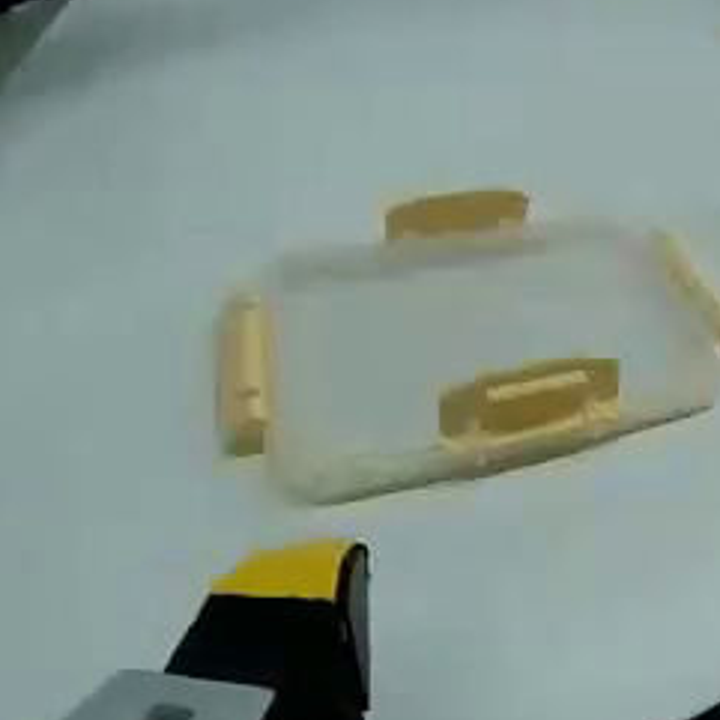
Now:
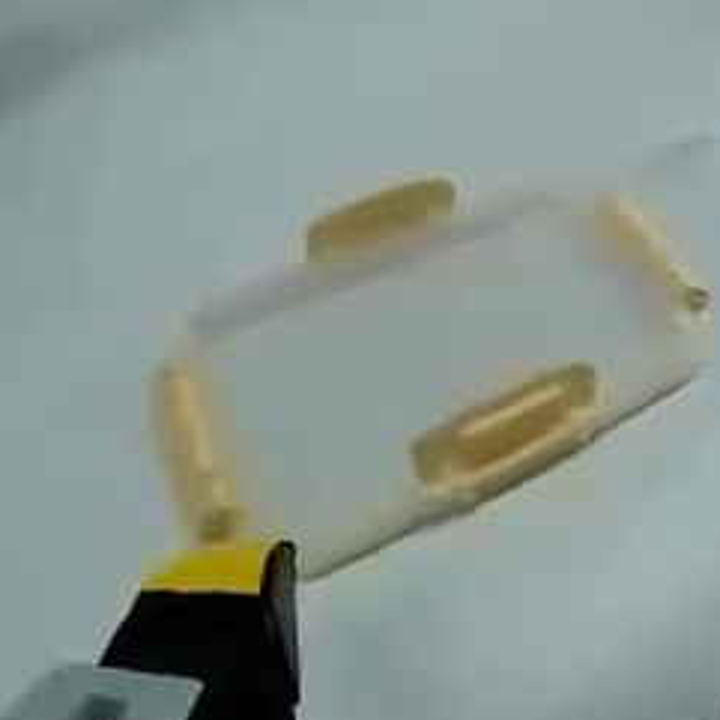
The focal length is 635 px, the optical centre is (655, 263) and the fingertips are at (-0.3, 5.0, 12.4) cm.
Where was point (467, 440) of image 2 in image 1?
[491, 403]
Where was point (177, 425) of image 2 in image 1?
[234, 349]
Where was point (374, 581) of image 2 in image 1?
[383, 516]
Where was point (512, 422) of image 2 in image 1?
[535, 396]
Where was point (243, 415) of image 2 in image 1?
[297, 354]
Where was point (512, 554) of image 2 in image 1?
[514, 520]
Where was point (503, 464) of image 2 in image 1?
[522, 437]
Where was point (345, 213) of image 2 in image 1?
[424, 204]
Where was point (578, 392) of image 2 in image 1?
[600, 383]
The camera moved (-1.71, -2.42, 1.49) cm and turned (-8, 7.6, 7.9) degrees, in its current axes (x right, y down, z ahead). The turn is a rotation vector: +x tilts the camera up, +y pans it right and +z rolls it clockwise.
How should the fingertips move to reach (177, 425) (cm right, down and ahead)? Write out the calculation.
In image 1: (234, 349)
Lens distortion: too large to triangulate
Estimated depth ≈ 15.0 cm
Right of the camera ≈ -14.7 cm
Down from the camera ≈ 5.0 cm
Offset = (right, down, depth) - fingertips = (-14.7, 5.0, 15.0) - (-0.3, 5.0, 12.4) = (-14.4, 0.0, 2.6) cm
Between the fingers? no
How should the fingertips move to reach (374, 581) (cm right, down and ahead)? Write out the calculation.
In image 1: (383, 516)
Lens distortion: too large to triangulate
Estimated depth ≈ 15.3 cm
Right of the camera ≈ -8.1 cm
Down from the camera ≈ 9.1 cm
Offset = (right, down, depth) - fingertips = (-8.1, 9.1, 15.3) - (-0.3, 5.0, 12.4) = (-7.8, 4.1, 2.9) cm
Between the fingers? no
